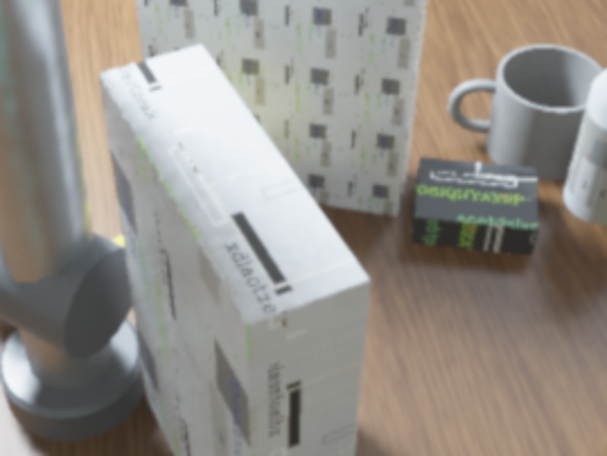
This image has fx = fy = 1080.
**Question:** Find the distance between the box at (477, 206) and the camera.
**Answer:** About 85.1cm.

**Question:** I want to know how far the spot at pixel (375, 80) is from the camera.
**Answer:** About 79.0cm.

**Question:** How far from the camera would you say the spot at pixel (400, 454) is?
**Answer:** About 72.6cm.

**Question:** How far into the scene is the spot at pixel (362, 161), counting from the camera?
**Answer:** About 84.9cm.

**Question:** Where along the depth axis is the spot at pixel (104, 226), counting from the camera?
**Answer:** About 87.0cm.

